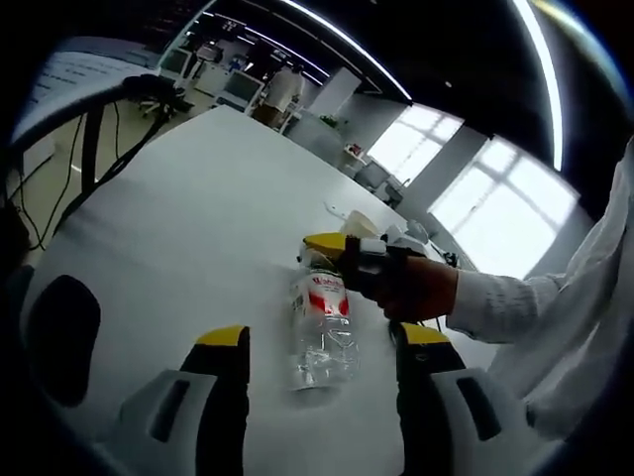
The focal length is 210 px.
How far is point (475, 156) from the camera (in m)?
2.381
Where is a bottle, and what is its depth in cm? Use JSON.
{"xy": [324, 357], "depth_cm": 17.0}
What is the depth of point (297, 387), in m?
0.159
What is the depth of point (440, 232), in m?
2.585
